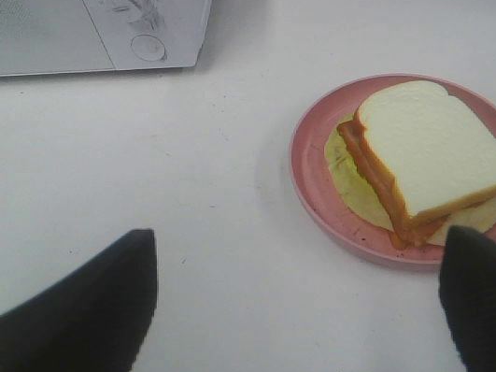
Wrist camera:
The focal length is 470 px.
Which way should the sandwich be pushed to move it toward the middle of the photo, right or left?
left
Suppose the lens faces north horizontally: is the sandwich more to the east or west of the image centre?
east
